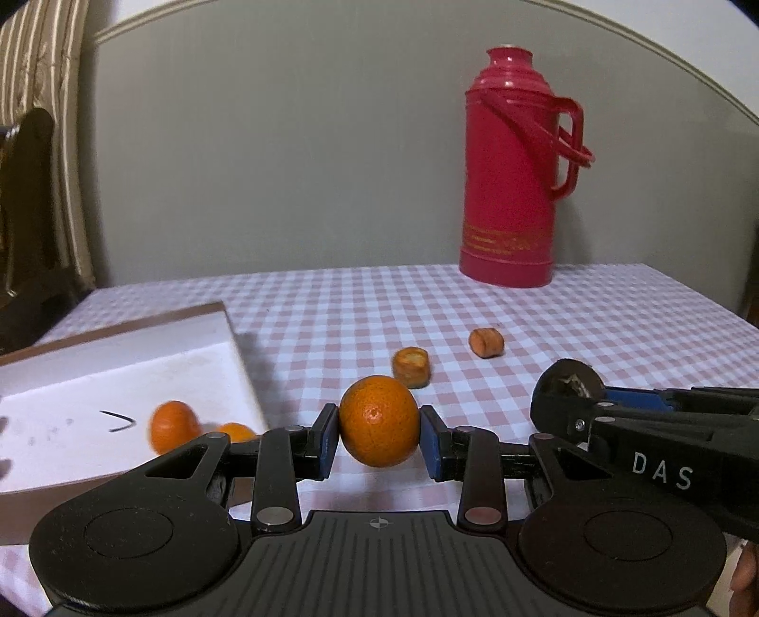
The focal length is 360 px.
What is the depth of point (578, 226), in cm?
58.0
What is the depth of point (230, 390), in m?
0.262
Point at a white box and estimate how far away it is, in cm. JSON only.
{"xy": [199, 363], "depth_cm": 29.5}
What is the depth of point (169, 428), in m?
0.174
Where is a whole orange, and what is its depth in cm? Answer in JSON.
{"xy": [378, 412], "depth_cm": 13.2}
